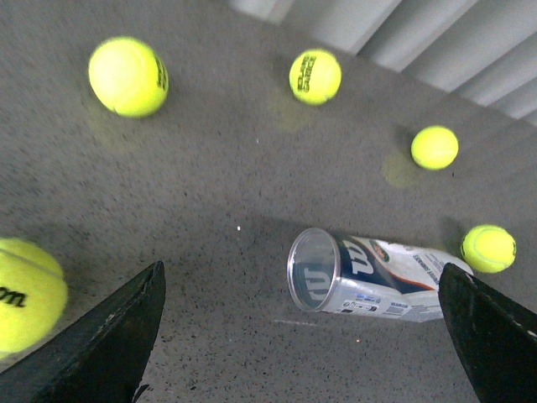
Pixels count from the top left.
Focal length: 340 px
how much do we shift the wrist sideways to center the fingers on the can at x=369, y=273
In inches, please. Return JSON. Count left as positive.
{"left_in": -3.2}

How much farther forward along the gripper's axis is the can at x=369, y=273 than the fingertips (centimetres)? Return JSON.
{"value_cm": 15.1}

